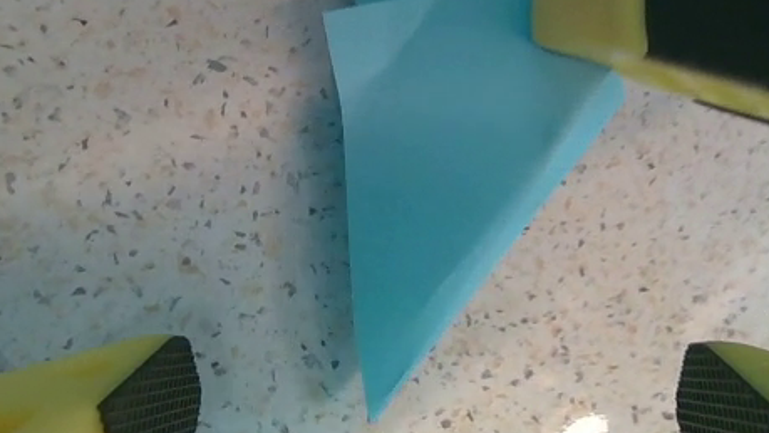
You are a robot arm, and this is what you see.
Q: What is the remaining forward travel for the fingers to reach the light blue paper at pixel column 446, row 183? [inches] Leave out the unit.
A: 2.3
